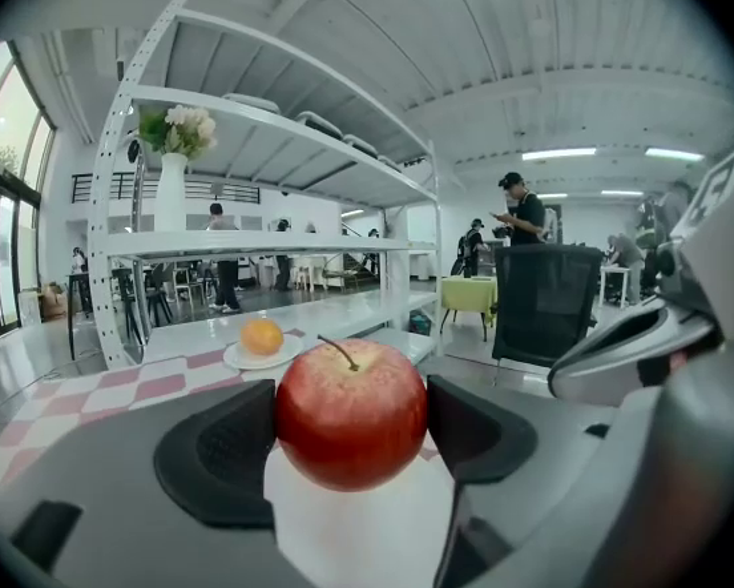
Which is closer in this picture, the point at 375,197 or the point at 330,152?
the point at 330,152

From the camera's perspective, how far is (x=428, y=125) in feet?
7.87

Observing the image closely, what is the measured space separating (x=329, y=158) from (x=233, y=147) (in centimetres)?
43.6

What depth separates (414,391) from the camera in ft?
0.27

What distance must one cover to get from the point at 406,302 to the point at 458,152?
11.823ft

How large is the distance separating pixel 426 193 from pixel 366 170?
2.050ft

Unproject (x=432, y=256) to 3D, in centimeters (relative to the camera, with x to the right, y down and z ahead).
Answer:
(177.6, -101.3, 522.3)

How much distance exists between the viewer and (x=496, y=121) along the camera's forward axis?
2.08 metres

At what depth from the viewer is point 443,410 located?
74mm

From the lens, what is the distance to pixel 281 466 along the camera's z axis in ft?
0.42

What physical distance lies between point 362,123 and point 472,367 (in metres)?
2.11

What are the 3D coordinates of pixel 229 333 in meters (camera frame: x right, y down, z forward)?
(-0.556, 0.164, 0.707)

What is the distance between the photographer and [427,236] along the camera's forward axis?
5.12 meters

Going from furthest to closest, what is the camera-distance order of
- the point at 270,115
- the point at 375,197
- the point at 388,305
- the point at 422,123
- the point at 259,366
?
the point at 422,123, the point at 375,197, the point at 388,305, the point at 270,115, the point at 259,366

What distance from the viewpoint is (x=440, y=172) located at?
3395 millimetres

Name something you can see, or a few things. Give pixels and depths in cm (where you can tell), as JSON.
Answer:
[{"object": "small white plate", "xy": [361, 543]}, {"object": "apple", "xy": [351, 413], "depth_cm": 6.9}]

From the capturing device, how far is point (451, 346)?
207.9 cm

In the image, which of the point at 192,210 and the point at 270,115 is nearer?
the point at 270,115
